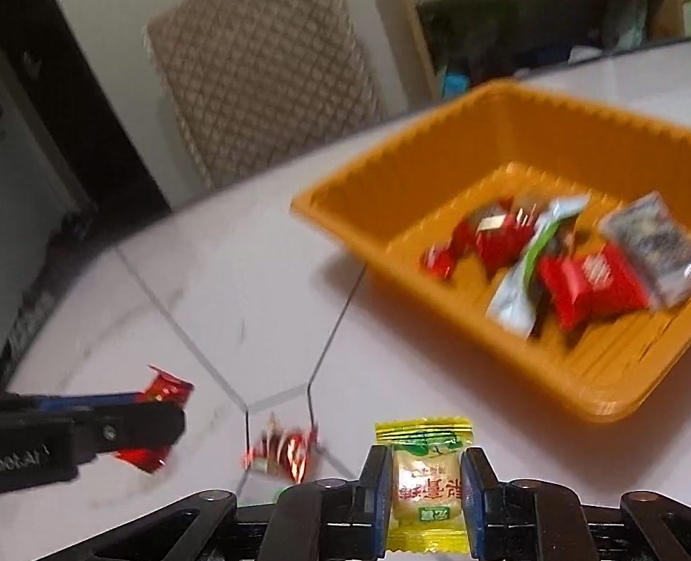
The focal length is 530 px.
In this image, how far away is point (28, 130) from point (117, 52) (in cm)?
191.4

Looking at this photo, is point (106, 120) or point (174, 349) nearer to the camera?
point (174, 349)

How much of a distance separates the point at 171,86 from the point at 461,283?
3.200 feet

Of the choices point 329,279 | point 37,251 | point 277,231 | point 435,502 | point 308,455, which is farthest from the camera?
point 37,251

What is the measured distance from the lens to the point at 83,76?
258.2cm

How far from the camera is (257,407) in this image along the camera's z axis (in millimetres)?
342

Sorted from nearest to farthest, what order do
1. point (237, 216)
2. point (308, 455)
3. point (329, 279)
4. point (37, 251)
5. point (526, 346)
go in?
1. point (526, 346)
2. point (308, 455)
3. point (329, 279)
4. point (237, 216)
5. point (37, 251)

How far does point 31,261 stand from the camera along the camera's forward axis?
251.2cm

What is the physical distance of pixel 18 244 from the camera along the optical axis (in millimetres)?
2454

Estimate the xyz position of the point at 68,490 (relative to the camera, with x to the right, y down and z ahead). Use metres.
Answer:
(-0.221, 0.153, 0.352)

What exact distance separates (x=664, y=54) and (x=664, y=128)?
13.78 inches

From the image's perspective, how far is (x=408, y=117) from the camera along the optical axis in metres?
0.591

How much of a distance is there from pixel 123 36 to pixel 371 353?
4.149 ft

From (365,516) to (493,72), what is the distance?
4.292 ft

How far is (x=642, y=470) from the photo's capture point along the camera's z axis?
21.4cm

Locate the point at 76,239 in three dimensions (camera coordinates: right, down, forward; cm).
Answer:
(-151.9, -25.9, 274.3)

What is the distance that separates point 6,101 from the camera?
2514 millimetres

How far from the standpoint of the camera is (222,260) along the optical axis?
499 mm

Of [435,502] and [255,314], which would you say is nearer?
[435,502]

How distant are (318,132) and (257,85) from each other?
0.177 metres

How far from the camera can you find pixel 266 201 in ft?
1.819

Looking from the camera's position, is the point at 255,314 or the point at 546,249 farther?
the point at 255,314

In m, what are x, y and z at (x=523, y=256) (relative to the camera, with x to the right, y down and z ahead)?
(0.110, -0.016, 0.321)
